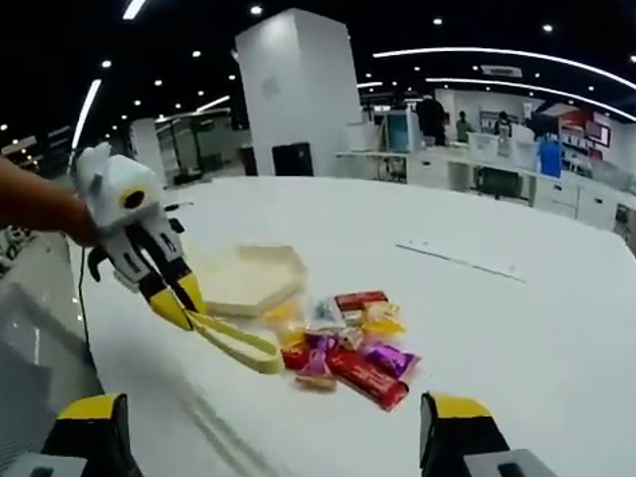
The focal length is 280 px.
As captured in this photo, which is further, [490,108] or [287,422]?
[490,108]

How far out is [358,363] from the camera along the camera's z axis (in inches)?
11.10

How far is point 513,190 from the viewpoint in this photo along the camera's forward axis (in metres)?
2.761

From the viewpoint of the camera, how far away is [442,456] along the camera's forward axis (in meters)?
0.062

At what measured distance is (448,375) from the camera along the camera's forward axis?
0.869 ft

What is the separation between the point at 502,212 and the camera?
777 mm

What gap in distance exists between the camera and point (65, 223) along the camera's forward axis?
0.231 m

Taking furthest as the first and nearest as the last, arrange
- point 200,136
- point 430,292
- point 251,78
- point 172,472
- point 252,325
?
point 200,136 → point 251,78 → point 430,292 → point 252,325 → point 172,472

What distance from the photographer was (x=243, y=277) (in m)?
0.501

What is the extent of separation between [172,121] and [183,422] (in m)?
6.144

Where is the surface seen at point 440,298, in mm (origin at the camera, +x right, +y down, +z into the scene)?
(191, 86, 402)

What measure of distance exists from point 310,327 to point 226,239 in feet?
1.496

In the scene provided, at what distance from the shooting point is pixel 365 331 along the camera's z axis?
0.329 metres

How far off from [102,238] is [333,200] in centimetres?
82.6

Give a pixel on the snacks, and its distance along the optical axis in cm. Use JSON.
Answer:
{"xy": [348, 347], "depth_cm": 30.7}

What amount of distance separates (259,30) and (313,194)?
2.944m

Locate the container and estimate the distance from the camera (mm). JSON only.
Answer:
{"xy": [247, 280], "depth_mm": 492}

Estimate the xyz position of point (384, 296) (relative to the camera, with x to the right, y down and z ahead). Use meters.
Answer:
(0.097, 0.080, 0.396)

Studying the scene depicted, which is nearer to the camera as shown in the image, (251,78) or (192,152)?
(251,78)

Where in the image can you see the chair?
(0, 401)
